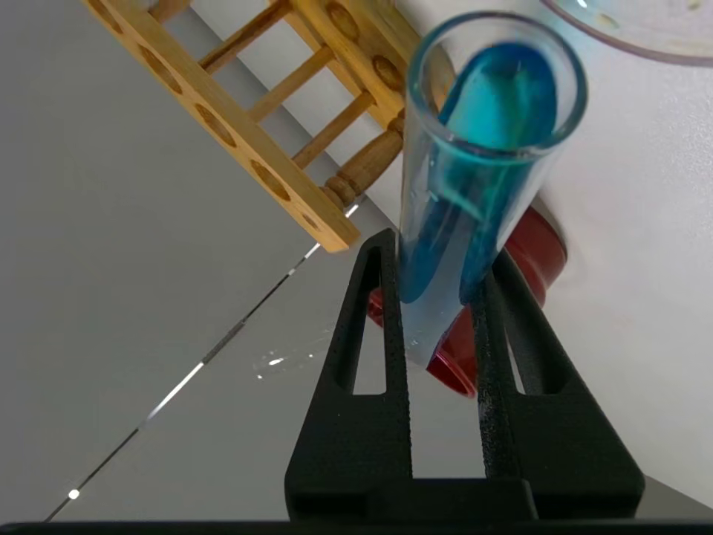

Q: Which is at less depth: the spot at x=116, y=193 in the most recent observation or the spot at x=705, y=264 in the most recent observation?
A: the spot at x=705, y=264 in the most recent observation
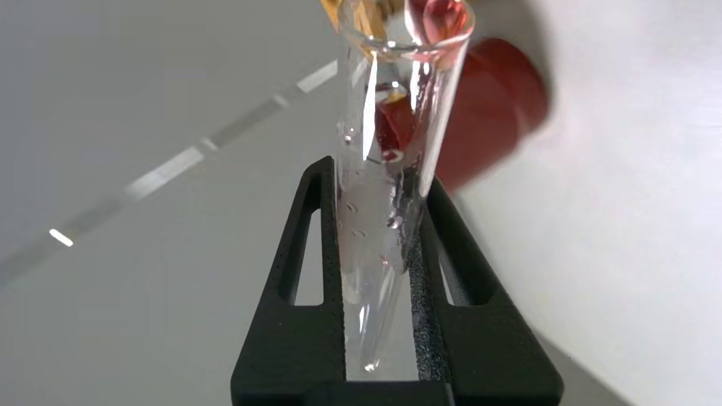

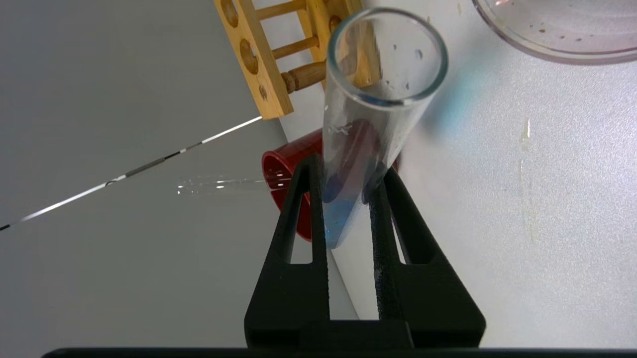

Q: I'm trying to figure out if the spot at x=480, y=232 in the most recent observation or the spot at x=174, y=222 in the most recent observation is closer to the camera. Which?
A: the spot at x=480, y=232 in the most recent observation
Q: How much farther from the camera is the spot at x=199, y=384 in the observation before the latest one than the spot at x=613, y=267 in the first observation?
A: 25.2 cm
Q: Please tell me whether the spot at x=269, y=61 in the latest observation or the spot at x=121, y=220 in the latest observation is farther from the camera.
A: the spot at x=121, y=220 in the latest observation
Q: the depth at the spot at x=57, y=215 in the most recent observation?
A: 34.0 cm
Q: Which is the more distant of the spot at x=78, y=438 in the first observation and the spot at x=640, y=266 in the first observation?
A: the spot at x=78, y=438 in the first observation
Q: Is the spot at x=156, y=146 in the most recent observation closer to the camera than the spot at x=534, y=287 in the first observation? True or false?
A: false
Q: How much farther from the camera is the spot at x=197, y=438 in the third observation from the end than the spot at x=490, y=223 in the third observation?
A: 18.8 cm
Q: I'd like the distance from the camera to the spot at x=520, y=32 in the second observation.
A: 24.6 cm
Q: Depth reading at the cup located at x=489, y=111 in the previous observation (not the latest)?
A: 24.9 cm
